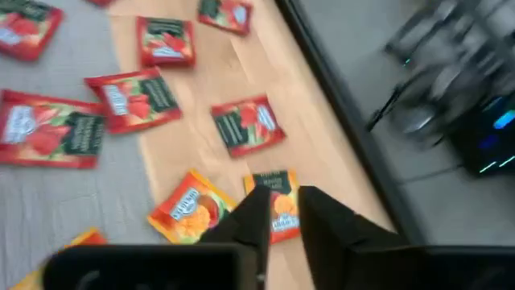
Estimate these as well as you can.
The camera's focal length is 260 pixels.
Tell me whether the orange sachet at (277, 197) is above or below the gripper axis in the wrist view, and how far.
Down 10 cm
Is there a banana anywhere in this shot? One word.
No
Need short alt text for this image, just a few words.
Gripper above scattered fruit-printed packets
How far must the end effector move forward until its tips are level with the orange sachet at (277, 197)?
16 cm
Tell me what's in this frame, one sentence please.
Several red and orange-yellow fruit-printed packets are spread over a brown and grey surface, with a dark gripper at the bottom edge and blurry dark equipment off to the right.
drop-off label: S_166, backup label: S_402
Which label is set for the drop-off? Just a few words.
S_166
